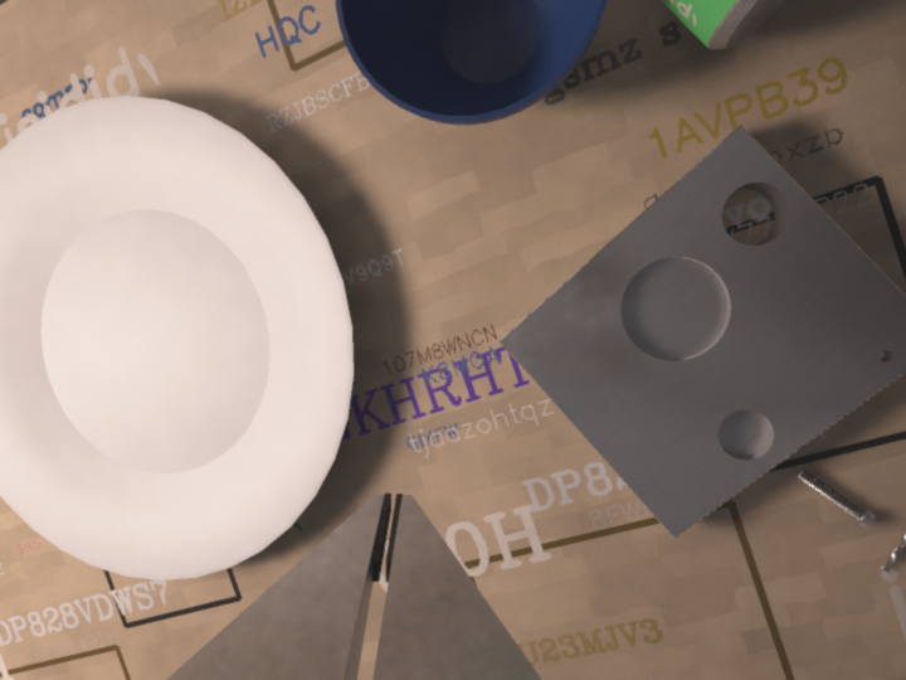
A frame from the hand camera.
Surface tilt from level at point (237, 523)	19°
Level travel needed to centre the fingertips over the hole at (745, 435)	10.5 cm
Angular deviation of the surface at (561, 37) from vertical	37°
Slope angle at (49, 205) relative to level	18°
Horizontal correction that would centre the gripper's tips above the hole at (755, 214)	12.5 cm
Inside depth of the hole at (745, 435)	0.7 cm
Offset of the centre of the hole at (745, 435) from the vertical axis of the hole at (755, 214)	9.2 cm
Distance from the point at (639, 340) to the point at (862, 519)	12.2 cm
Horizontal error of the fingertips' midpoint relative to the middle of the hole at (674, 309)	8.0 cm
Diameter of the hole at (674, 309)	4.4 cm
